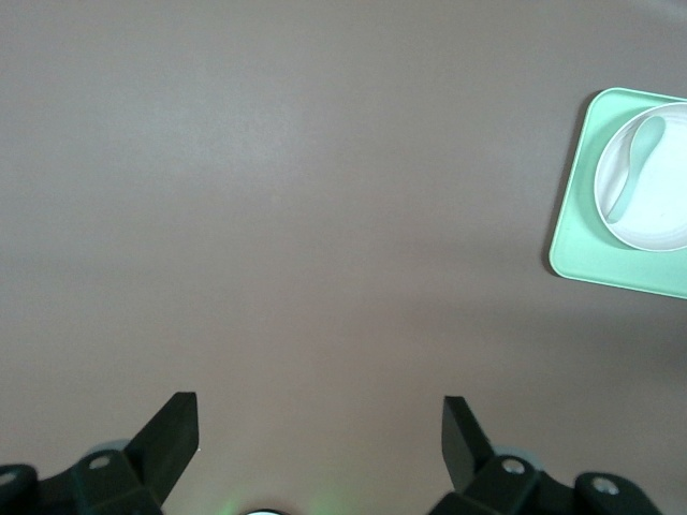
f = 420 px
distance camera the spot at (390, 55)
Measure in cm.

56.5 cm

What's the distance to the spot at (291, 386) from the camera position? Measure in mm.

657 mm

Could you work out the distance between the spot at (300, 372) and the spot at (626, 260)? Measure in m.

0.514 m

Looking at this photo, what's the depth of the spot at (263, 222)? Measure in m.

0.611 m

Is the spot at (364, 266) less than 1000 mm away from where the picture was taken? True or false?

True

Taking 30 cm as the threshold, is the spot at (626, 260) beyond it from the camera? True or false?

True

